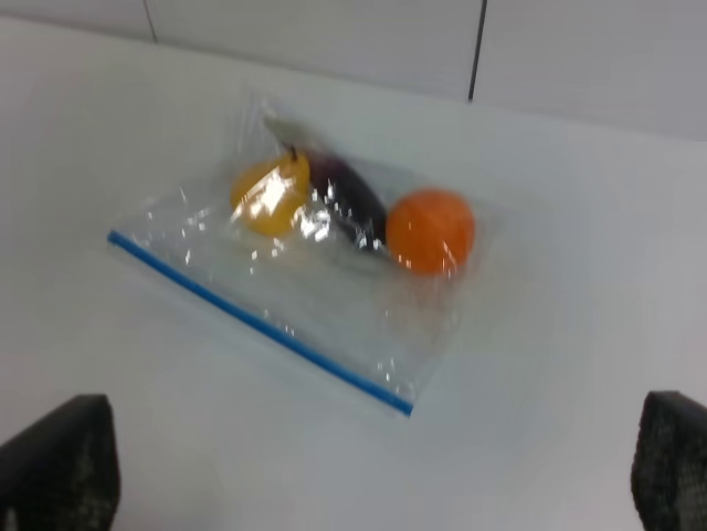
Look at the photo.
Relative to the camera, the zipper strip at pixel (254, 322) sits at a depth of 21.1 inches.
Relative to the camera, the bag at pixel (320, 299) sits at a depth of 22.0 inches.
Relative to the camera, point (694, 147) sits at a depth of 25.0 inches.
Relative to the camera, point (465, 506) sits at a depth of 17.6 inches.
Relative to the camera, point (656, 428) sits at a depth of 4.4 inches.
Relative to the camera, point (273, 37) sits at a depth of 27.8 inches.
